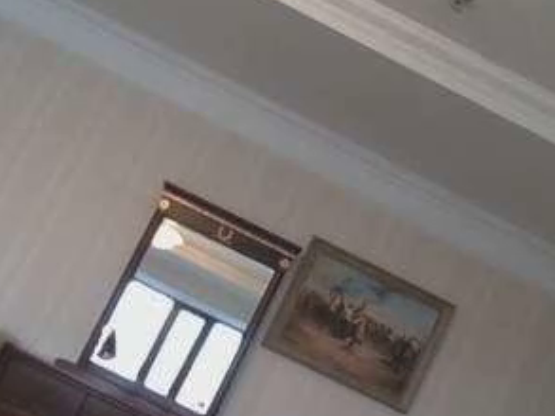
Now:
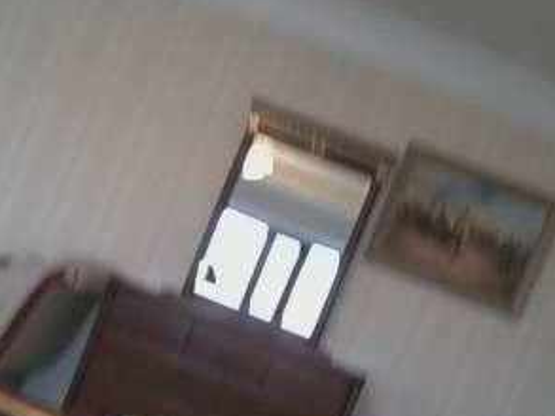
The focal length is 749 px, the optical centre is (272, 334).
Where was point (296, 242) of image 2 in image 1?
[197, 321]
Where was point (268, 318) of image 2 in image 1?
[163, 395]
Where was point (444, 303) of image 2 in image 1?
[336, 393]
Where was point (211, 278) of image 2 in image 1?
[109, 351]
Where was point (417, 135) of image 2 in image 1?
[321, 230]
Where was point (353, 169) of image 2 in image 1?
[258, 255]
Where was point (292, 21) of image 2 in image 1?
[210, 111]
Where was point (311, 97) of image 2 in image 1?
[222, 184]
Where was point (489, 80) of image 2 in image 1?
[391, 186]
